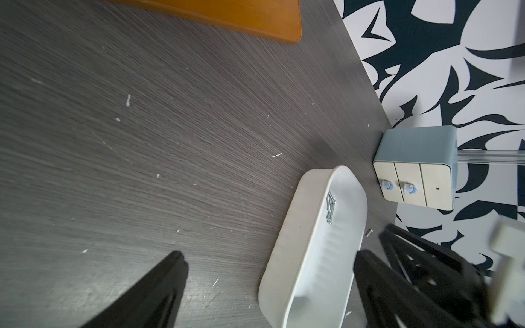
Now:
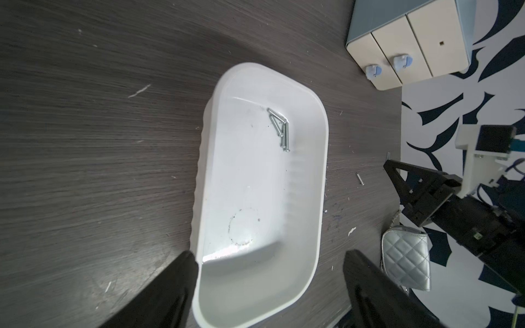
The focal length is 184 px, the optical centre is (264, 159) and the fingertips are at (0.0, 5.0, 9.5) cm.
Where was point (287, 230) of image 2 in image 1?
[315, 289]
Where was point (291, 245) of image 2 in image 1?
[317, 302]
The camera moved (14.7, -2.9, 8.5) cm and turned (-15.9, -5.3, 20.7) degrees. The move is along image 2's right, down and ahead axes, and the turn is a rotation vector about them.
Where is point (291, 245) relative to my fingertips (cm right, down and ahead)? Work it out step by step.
In image 1: (317, 302)
Lens distortion: small
With the camera's turn undone = (317, 302) rotated by (15.9, 5.3, -20.7) degrees = (361, 211)
Parallax in x = 361 - 291 = 70 px
Pixels from centre = 361 - 264 = 97 px
Depth = (focal length * move right - pixels from centre * move ahead) / parallax = (184 * 14.7 - 97 * 8.5) / 70 = (2704.8 - 824.5) / 70 = 1880.3 / 70 = 26.9 cm
Right of the camera ≈ 3.9 cm
Down from the camera ≈ 11.8 cm
From the fingertips = (right, down, depth) - fingertips = (3.9, 11.8, 26.9) - (0.0, 5.0, 9.5) = (3.9, 6.8, 17.4) cm
Between the fingers? no
